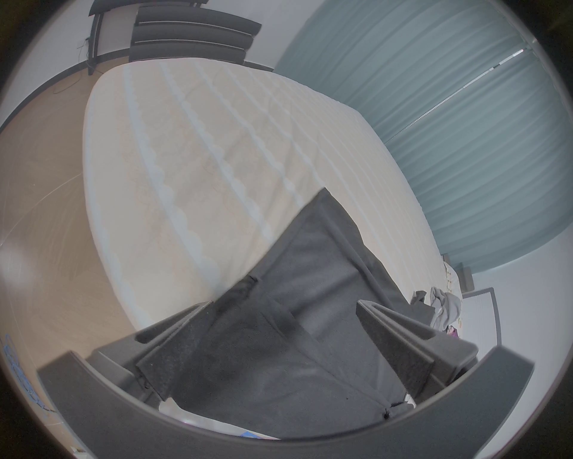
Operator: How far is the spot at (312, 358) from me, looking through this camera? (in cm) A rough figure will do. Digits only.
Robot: 14
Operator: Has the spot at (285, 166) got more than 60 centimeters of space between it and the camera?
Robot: no
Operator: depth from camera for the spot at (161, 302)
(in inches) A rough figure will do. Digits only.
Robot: 4
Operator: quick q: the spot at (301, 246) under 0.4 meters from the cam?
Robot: yes
